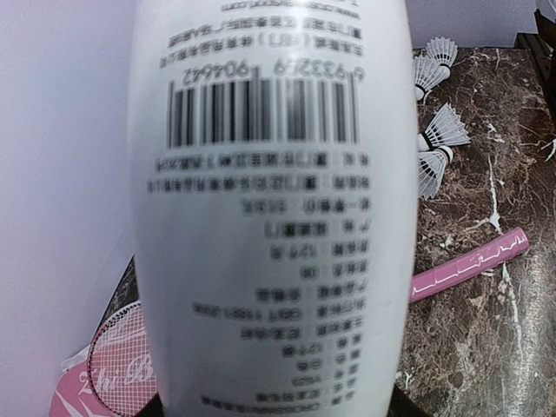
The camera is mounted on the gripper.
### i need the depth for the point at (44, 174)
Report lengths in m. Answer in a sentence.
The picture puts the point at (44, 174) at a depth of 0.42 meters.

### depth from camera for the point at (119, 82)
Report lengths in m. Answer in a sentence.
Measured from the camera, the point at (119, 82) is 0.52 meters away.

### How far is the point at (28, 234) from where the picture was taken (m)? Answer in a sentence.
The camera is separated from the point at (28, 234) by 0.40 meters.

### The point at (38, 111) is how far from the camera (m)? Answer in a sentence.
The depth of the point at (38, 111) is 0.40 meters.

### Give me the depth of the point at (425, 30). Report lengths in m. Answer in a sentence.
The distance between the lens and the point at (425, 30) is 0.54 meters.

